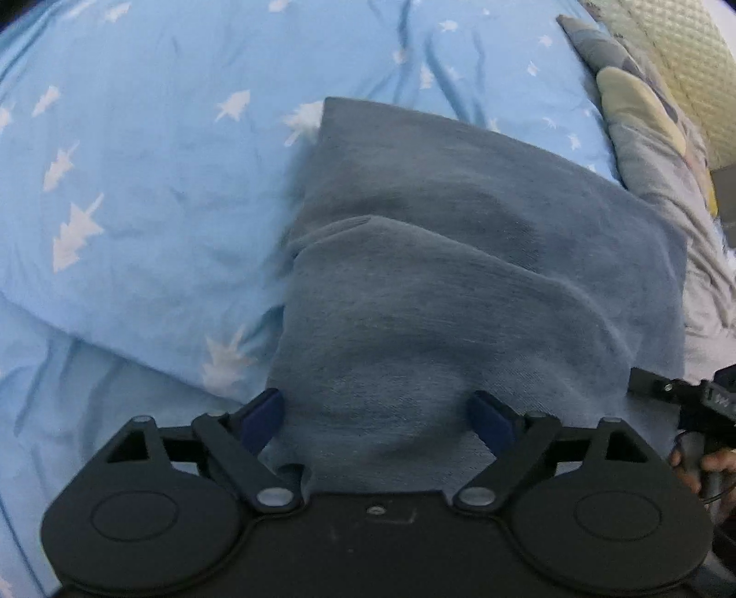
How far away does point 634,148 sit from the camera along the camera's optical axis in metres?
0.36

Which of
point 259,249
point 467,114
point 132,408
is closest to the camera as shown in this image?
point 132,408

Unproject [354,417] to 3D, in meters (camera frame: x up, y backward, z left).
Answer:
(-0.041, -0.136, 0.010)

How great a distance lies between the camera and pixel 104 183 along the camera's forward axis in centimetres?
14.0

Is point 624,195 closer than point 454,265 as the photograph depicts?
No

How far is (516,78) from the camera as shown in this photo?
32.1cm

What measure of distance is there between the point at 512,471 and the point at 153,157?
0.756 ft

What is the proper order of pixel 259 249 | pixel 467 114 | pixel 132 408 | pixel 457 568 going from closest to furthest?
pixel 457 568 → pixel 132 408 → pixel 259 249 → pixel 467 114

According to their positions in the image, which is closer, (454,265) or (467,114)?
(454,265)

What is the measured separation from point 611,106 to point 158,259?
65.3 cm

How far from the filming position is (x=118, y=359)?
0.14 metres

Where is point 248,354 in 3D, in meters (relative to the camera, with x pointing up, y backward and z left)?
(-0.020, -0.172, 0.070)

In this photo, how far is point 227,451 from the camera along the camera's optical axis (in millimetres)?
76

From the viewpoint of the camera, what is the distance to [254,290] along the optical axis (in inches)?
7.01

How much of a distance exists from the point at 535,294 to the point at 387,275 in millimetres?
75

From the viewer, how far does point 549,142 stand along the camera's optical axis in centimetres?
32.4

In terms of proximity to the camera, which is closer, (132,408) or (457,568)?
(457,568)

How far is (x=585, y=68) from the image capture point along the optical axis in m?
0.46

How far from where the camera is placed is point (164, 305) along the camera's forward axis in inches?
6.08

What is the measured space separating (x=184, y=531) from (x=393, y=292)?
11.3 cm

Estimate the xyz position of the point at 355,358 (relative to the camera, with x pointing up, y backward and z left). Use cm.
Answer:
(-1.7, -13.8, 1.0)

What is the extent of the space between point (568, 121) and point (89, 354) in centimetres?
55.7

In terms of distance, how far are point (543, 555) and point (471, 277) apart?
11.7cm
